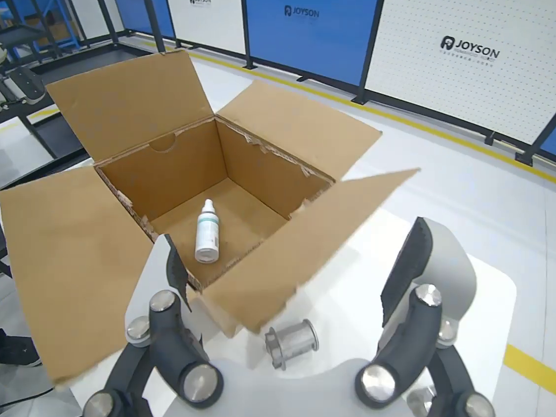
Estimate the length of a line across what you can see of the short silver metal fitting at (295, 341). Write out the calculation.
True size ≈ 6.8 cm
Endpoints: (268, 353), (315, 333)
Size in pixels = √((315 - 268)² + (353 - 333)²) = 51 px
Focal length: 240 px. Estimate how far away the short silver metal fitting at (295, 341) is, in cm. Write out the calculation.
Depth = focal length · true size / size in pixels = 240 · 6.8 / 51 = 32.0 cm
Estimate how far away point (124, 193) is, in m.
0.411
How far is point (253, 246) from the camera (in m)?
0.456
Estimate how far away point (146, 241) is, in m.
0.264
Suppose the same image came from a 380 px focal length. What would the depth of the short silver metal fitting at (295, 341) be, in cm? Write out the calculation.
Depth = focal length · true size / size in pixels = 380 · 6.8 / 51 = 50.7 cm
